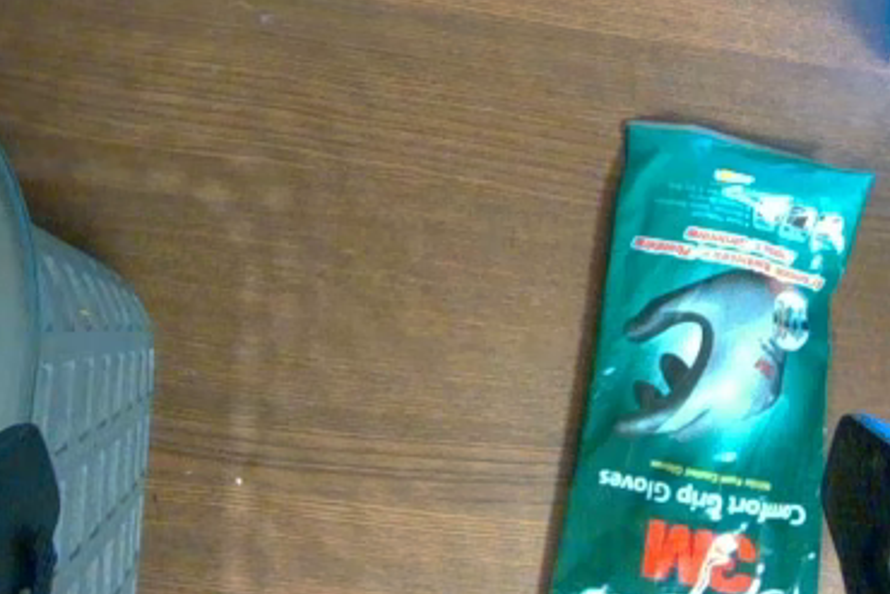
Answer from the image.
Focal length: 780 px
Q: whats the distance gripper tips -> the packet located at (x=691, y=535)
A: Estimated at 370 mm.
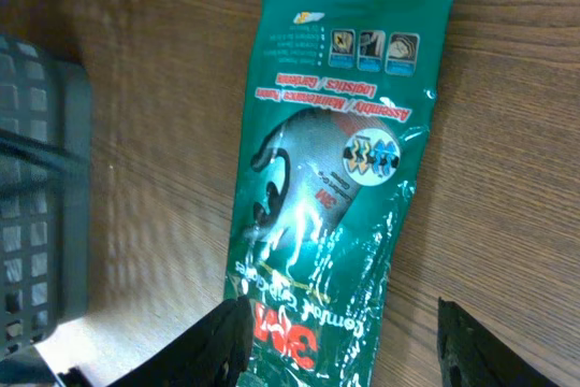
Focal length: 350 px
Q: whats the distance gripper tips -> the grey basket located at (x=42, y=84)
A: Estimated at 417 mm.
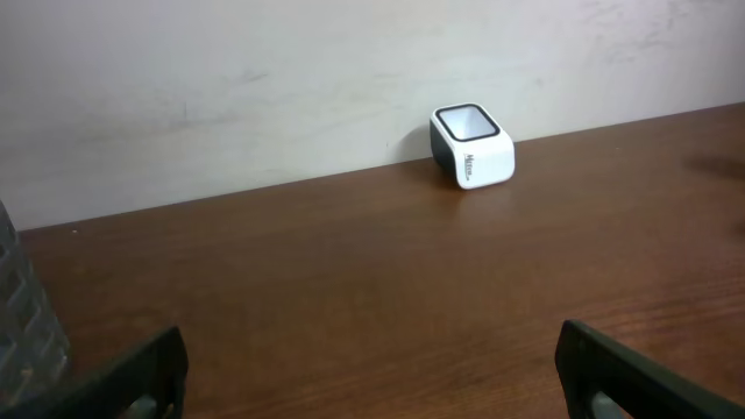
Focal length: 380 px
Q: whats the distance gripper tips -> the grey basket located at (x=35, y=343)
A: Estimated at 279 mm.
